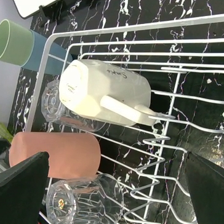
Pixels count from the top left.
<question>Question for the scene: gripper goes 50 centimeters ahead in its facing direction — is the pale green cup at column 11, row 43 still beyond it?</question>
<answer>No.</answer>
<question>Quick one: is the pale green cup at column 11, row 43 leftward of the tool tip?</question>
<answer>Yes.</answer>
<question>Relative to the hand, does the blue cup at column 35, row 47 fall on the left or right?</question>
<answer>Left.</answer>
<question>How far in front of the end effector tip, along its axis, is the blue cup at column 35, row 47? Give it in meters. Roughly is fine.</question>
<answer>0.34 meters.</answer>
